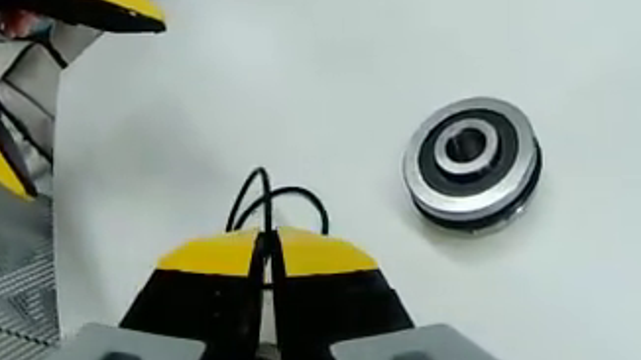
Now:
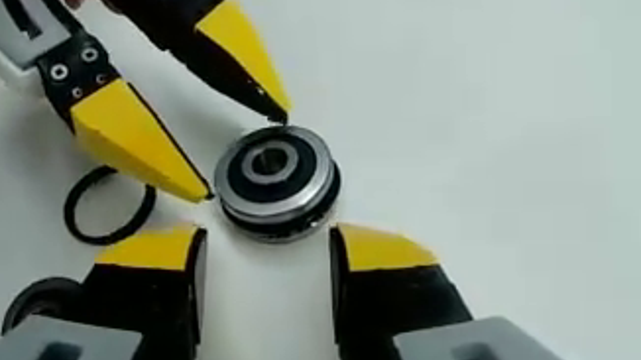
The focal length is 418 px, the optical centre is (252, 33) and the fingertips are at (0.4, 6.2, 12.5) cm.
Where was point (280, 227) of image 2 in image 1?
[485, 213]
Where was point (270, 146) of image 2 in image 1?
[464, 127]
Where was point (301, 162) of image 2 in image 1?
[502, 143]
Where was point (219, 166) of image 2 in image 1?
[407, 156]
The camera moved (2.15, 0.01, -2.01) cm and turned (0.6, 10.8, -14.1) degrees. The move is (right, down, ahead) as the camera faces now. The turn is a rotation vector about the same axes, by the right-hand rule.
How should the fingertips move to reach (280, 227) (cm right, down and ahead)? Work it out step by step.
In image 1: (485, 213)
Lens distortion: too large to triangulate
Estimated depth ≈ 12.2 cm
Right of the camera ≈ 0.9 cm
Down from the camera ≈ 6.1 cm
Offset = (right, down, depth) − fingertips = (0.9, 6.1, 12.2) − (0.4, 6.2, 12.5) = (0.5, -0.1, -0.3) cm
Would the fingertips close on that exact spot? yes
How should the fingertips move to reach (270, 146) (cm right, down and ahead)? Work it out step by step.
In image 1: (464, 127)
Lens distortion: too large to triangulate
Estimated depth ≈ 14.0 cm
Right of the camera = (x − centre x) × depth ÷ focal length = (270 − 252) × 14.0 ÷ 418 = 0.6 cm
Down from the camera = (y − centre y) × depth ÷ focal length = (146 − 33) × 14.0 ÷ 418 = 3.8 cm
Offset = (right, down, depth) − fingertips = (0.6, 3.8, 14.0) − (0.4, 6.2, 12.5) = (0.2, -2.4, 1.5) cm
Would the fingertips close on that exact spot? no
